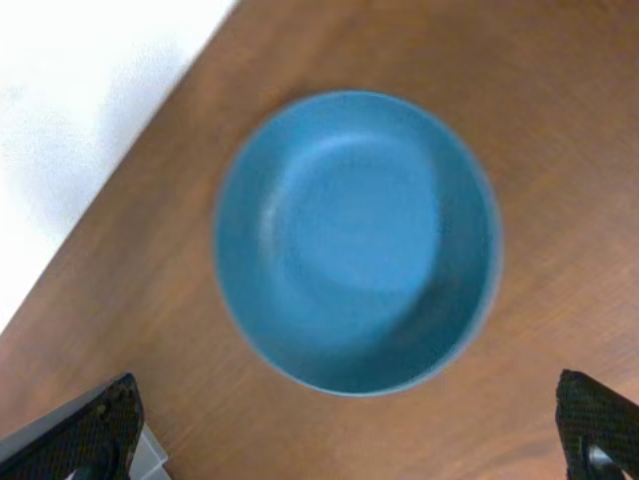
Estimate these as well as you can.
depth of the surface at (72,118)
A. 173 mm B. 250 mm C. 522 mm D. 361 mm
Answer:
D
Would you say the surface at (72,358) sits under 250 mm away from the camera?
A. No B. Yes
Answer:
A
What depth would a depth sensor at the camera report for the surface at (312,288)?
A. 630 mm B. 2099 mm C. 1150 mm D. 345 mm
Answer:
D
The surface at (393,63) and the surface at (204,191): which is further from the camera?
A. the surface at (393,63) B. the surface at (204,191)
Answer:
B
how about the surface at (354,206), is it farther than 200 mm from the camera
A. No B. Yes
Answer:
B
